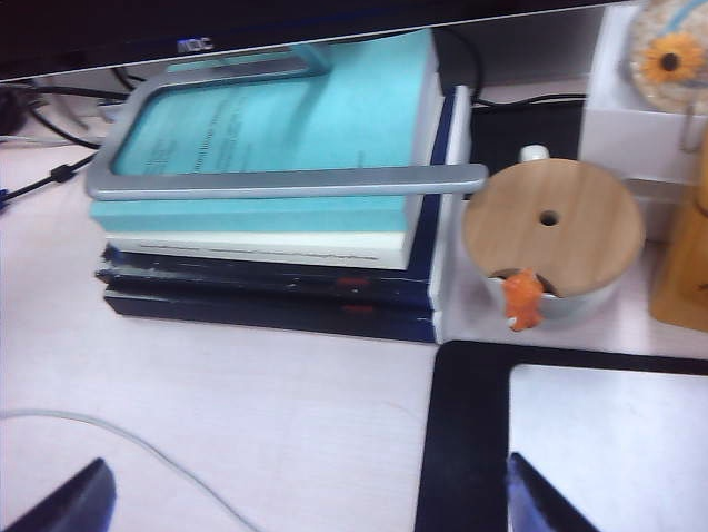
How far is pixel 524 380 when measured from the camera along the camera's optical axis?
1.039 ft

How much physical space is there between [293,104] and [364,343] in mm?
196

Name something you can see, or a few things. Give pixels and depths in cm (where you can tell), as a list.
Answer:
- black mat [471,445]: 32.2 cm
- cable [160,454]
- wooden lid [551,227]: 30.5 cm

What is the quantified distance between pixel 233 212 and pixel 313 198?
2.39 inches

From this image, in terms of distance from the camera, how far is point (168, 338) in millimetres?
433

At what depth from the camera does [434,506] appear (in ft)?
1.01

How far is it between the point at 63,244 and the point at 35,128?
0.24m

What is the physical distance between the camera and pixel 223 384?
39.6 centimetres

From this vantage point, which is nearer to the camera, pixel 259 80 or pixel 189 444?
pixel 189 444

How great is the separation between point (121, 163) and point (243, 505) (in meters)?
0.28

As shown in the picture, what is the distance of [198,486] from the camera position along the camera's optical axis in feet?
1.17

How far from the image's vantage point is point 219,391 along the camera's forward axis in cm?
39.3

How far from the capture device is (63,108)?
0.67m

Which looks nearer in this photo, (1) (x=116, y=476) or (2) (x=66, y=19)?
(1) (x=116, y=476)

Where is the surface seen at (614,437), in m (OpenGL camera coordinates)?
(0.148, -0.098, -0.287)

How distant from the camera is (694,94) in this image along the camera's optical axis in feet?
0.88

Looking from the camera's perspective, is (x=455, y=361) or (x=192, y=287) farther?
(x=192, y=287)

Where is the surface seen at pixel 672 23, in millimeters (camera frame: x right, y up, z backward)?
(165, 125, -258)
